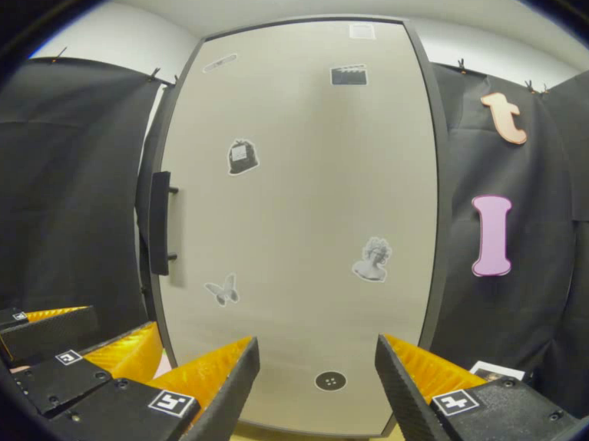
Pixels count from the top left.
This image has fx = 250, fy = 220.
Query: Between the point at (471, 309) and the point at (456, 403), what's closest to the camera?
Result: the point at (456, 403)
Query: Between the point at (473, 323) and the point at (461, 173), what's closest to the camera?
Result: the point at (473, 323)
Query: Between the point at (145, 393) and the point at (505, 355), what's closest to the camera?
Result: the point at (145, 393)
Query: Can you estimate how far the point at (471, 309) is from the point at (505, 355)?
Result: 317 mm
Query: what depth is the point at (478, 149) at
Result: 737 mm
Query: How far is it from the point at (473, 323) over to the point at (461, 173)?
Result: 608 mm
